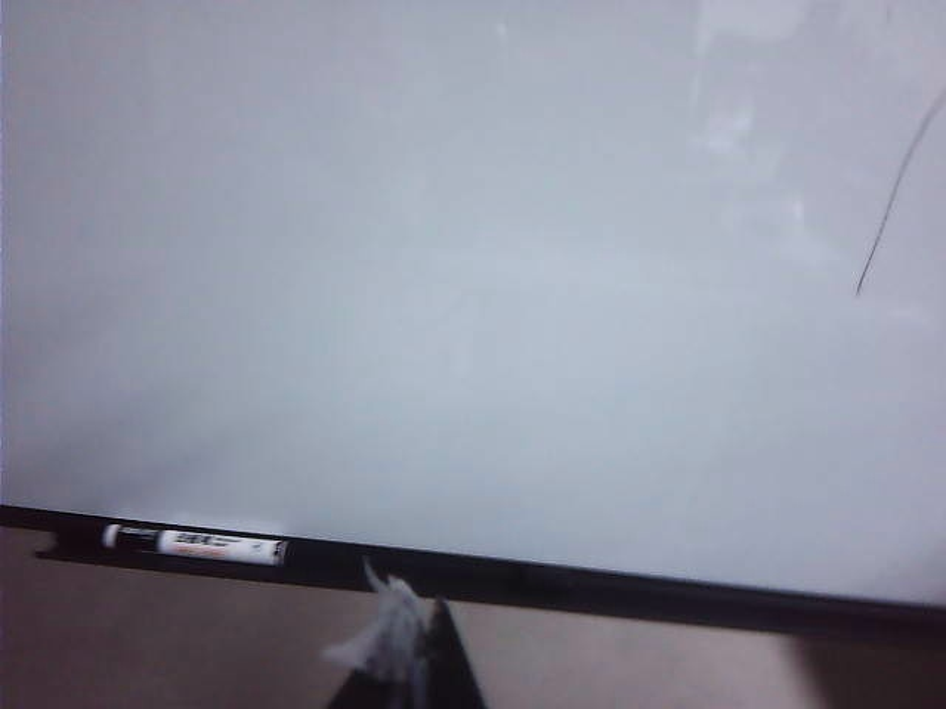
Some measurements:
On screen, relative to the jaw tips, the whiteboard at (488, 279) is higher.
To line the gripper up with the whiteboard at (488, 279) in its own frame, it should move 1 cm right and 7 cm down.
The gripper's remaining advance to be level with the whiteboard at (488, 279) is 30 cm.
